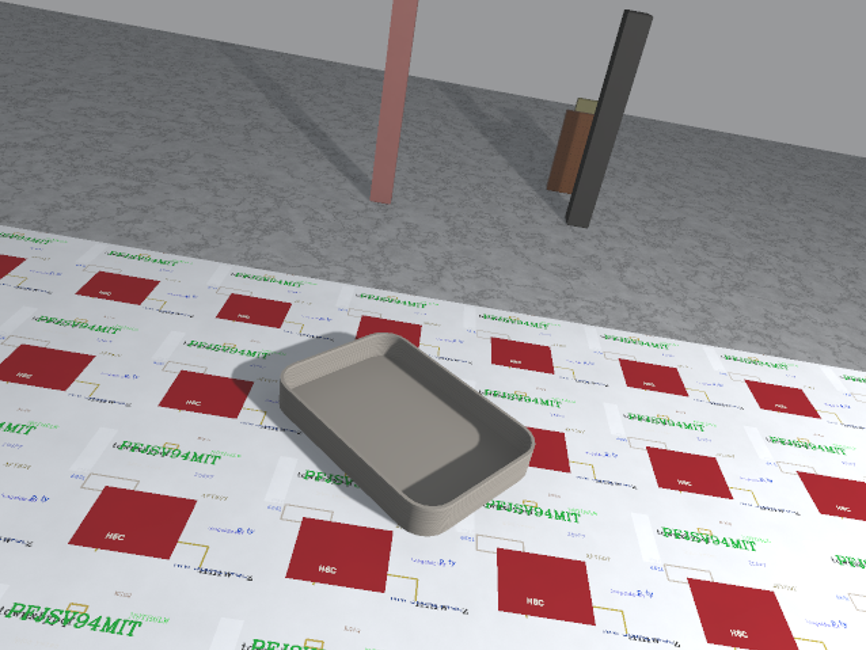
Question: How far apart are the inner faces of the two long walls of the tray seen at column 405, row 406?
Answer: approx. 0.155 m

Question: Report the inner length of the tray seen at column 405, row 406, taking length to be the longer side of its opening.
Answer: approx. 0.226 m

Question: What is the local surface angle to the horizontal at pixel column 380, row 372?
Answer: approx. 0 degrees

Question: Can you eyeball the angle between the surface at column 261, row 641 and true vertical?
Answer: approx. 90 degrees

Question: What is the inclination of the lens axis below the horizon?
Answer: approx. 32 degrees

